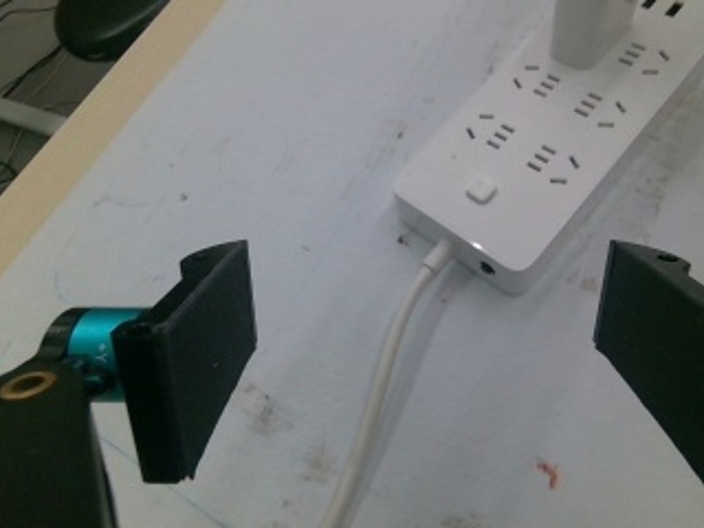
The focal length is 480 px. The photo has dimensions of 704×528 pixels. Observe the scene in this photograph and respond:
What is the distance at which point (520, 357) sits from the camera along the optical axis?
0.23 meters

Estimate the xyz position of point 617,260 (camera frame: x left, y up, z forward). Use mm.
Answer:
(-59, 1, 101)

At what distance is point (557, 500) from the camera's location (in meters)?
0.20

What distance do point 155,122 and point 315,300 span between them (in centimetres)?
20.8

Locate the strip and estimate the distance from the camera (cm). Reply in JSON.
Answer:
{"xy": [566, 122], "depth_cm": 24.3}

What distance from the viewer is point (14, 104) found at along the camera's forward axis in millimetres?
1593

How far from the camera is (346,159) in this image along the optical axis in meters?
0.31

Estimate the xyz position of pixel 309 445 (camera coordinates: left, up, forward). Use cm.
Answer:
(2.0, -8.9, 23.4)

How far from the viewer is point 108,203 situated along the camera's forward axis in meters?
0.34

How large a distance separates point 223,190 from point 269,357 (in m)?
0.12

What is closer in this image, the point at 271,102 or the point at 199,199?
the point at 199,199

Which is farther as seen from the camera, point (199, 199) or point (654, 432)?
point (199, 199)

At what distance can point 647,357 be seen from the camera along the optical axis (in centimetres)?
8.8

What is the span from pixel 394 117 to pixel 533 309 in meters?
0.15

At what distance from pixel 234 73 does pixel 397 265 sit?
0.21 m

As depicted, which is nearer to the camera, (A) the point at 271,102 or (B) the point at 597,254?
(B) the point at 597,254

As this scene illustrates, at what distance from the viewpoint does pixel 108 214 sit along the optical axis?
0.34 meters

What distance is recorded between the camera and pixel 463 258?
0.805 ft
